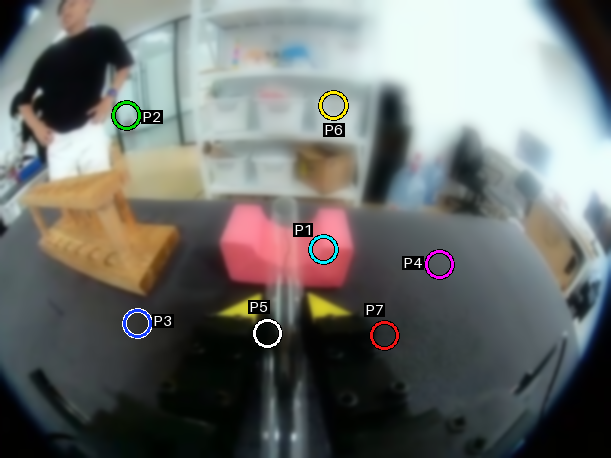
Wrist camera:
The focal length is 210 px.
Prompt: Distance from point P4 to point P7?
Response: 0.096 metres

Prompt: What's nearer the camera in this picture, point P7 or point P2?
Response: point P7

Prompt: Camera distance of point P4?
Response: 0.165 metres

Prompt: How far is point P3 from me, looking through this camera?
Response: 0.095 metres

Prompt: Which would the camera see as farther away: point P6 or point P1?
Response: point P6

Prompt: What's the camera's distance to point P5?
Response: 0.096 metres

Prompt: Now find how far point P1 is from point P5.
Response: 0.056 metres

